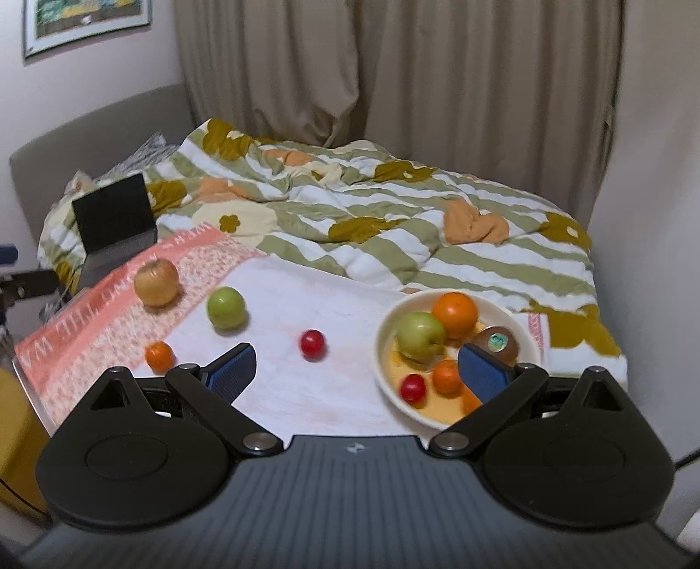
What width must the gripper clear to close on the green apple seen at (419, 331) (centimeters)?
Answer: 5.5 centimeters
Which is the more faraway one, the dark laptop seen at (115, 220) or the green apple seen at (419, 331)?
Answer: The dark laptop
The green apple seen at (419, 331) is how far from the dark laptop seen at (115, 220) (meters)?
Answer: 1.054 meters
